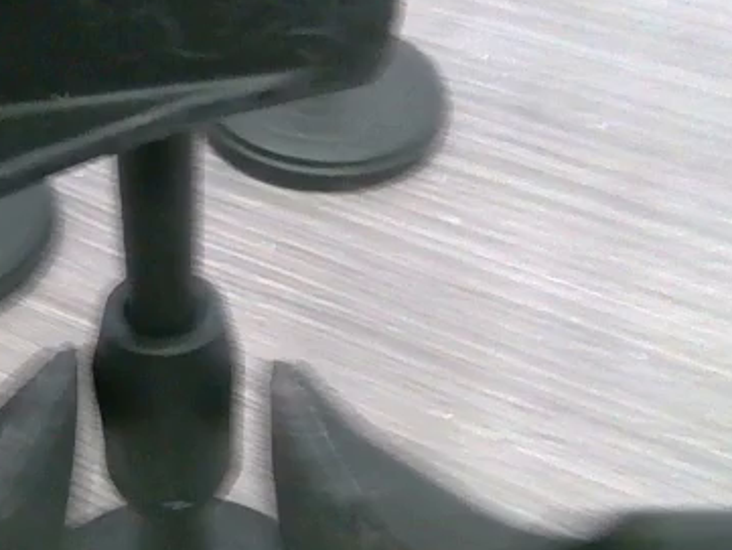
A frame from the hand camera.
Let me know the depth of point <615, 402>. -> The depth is 12.8 in.
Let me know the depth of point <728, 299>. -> The depth is 14.5 in.
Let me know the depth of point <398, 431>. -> The depth is 11.9 in.
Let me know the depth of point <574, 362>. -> The depth is 13.2 in.
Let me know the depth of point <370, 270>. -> The depth is 13.8 in.
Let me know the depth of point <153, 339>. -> The depth is 4.9 in.
